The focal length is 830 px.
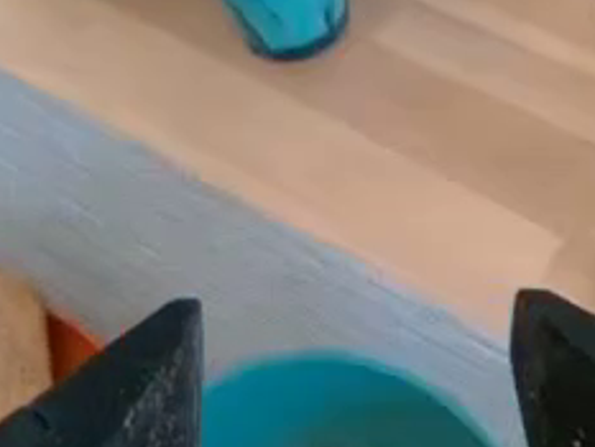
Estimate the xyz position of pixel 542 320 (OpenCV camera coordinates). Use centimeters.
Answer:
(2.7, 1.1, 9.3)

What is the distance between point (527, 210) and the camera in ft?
1.25

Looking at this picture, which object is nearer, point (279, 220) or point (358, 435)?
point (358, 435)

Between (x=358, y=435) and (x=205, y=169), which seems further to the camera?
(x=205, y=169)

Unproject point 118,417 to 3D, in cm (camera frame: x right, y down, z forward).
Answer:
(-1.5, 1.6, 7.0)

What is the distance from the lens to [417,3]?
436mm

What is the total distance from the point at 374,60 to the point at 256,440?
0.20 m

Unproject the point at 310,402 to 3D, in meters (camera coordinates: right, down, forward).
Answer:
(0.005, 0.068, 0.319)

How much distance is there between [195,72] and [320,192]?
0.10 m

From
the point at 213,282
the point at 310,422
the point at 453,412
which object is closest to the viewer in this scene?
the point at 453,412

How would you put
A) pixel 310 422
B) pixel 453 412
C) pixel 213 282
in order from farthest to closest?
pixel 213 282
pixel 310 422
pixel 453 412

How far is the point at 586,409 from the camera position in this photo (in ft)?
0.27

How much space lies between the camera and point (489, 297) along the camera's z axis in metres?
0.37

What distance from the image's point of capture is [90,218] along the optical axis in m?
0.42

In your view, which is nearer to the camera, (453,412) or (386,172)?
(453,412)

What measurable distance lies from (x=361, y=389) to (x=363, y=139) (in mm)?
146

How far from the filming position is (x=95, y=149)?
44.0 centimetres

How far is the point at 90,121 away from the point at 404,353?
0.21 metres

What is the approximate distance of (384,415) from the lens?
317 millimetres

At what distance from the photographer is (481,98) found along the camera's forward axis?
0.41 metres

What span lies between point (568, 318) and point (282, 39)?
0.34 metres

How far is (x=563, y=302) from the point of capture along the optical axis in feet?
0.32
